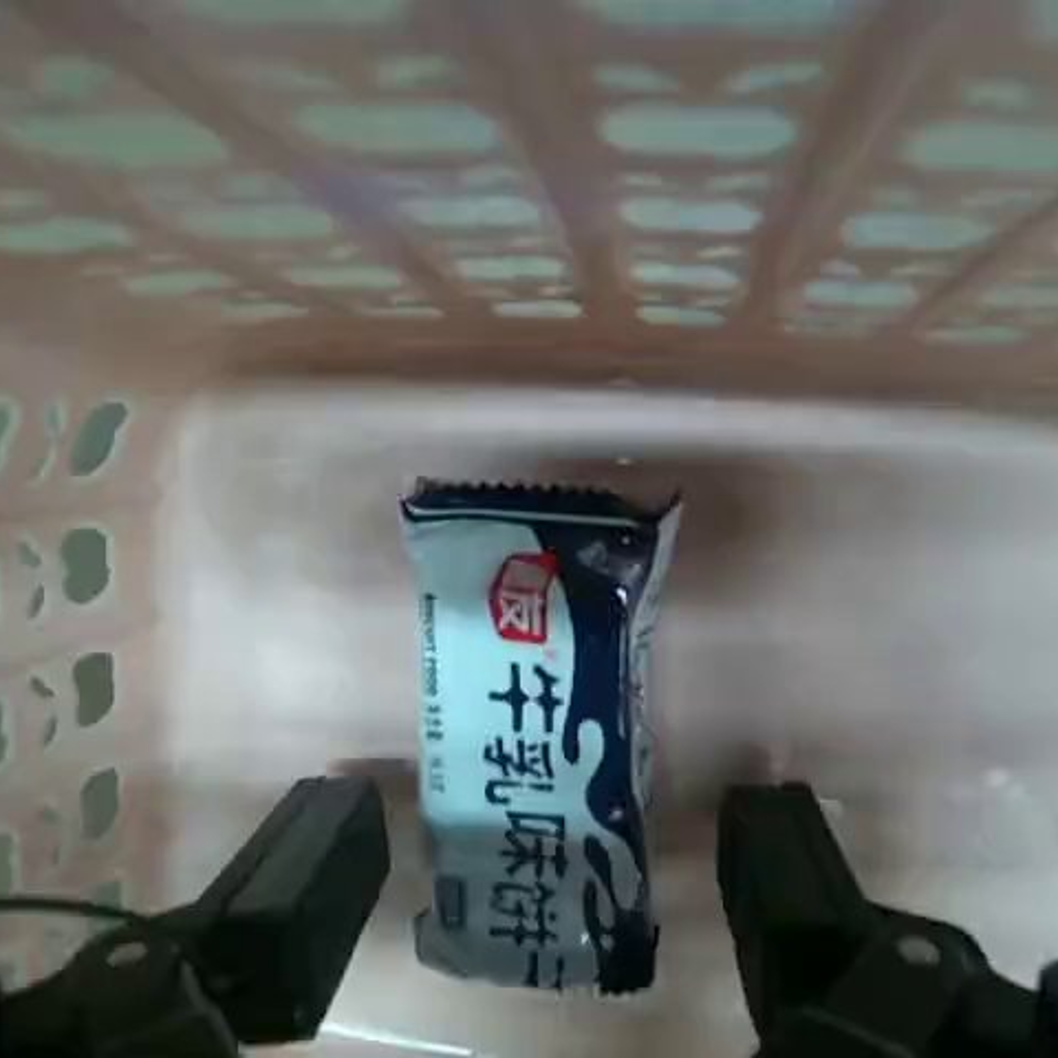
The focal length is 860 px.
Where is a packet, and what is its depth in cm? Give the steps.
Pixel: (536, 578)
Edges: (516, 983), (542, 488)
Size in the image = √((542 − 516)² + (983 − 488)²) = 496 px
Actual size ≈ 8.8 cm
Depth = focal length × actual size ÷ size in the image = 860 × 8.8 ÷ 496 = 15.3 cm
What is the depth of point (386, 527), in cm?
16.2
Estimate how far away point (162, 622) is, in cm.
16.2
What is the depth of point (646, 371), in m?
0.152
